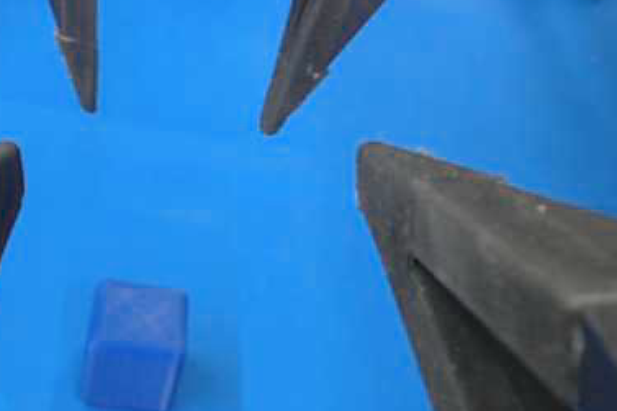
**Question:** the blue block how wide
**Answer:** 0.040 meters

